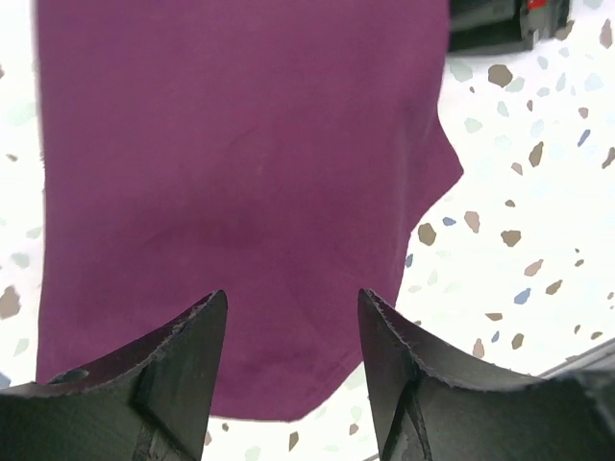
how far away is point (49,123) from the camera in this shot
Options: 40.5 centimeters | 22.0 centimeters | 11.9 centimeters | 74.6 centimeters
22.0 centimeters
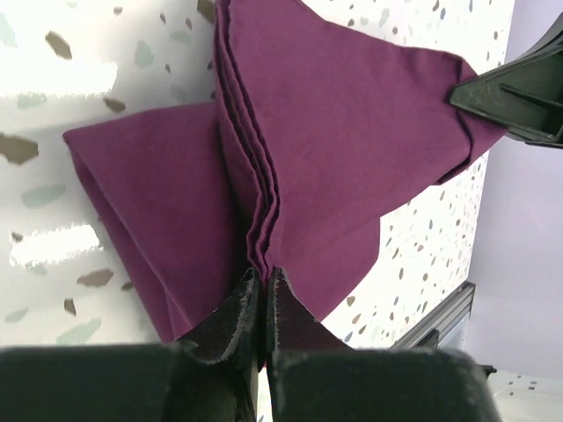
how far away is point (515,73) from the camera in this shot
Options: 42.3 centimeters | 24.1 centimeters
24.1 centimeters
